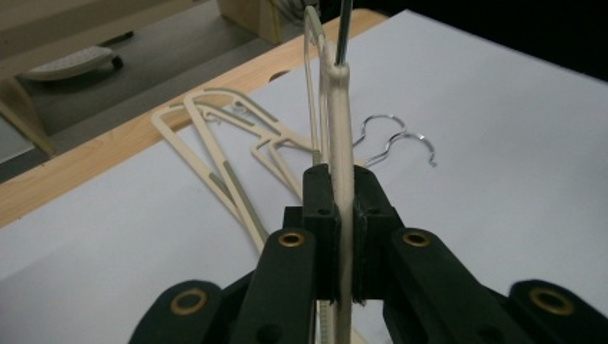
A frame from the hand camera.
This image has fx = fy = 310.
(1) How far off is the spot at pixel (63, 148) from whoever took this picture? Give it in inches. Round it.
Solution: 51 in
(2) Who's closer to the camera, the spot at pixel (422, 308) or the spot at pixel (450, 121)?
Solution: The spot at pixel (422, 308)
(3) Is the camera more than 30 in away from the spot at pixel (152, 123)?
Solution: No
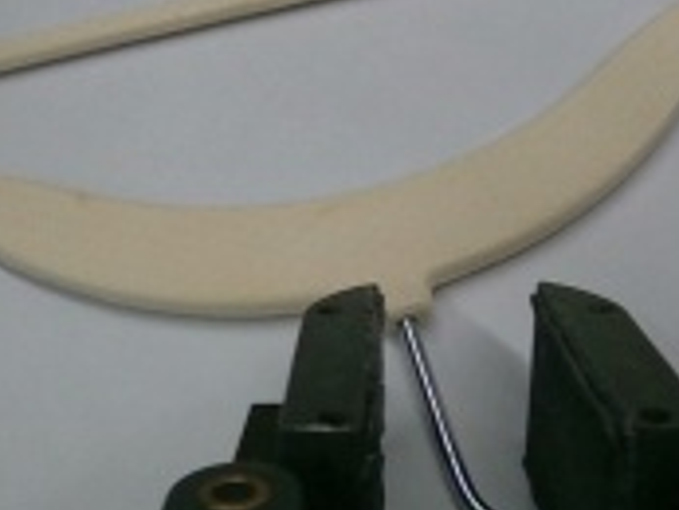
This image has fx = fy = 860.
(4) How far off is the spot at pixel (453, 178) from whoever took this picture? Give it in inches. Round it.
Solution: 5 in
(5) Who's closer to the camera, the spot at pixel (312, 374) or the spot at pixel (241, 37)?
Solution: The spot at pixel (312, 374)
(6) Is the camera more than 10 in away from the spot at pixel (209, 41)?
Solution: No
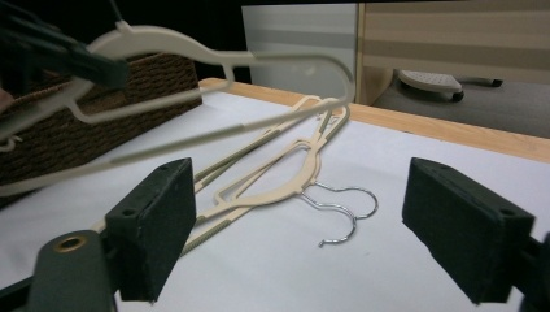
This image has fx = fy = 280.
(7) How far off is the spot at pixel (297, 199) from whoever took this picture? Give it in inches. Round it.
Solution: 13 in
(8) Who's closer to the camera, the spot at pixel (413, 55) or the spot at pixel (501, 164)?
Solution: The spot at pixel (501, 164)
(9) Is the camera more than 2.1 in away from the spot at pixel (445, 176)?
Solution: Yes
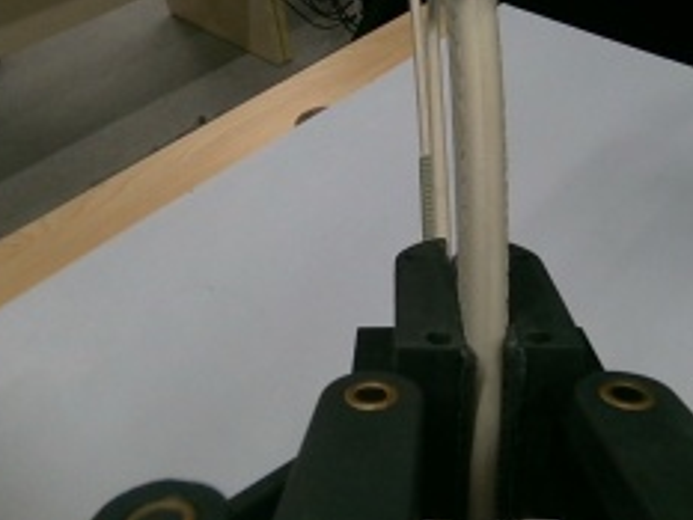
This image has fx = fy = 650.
(10) How far off is the spot at pixel (643, 292) from whoever took this picture? Give it in inches. Round it.
Solution: 15 in
(11) Who's closer to the camera, the spot at pixel (233, 22) or the spot at pixel (156, 444)?
Solution: The spot at pixel (156, 444)
(12) Is the camera more than 40 in away from the spot at pixel (63, 310)?
Solution: No
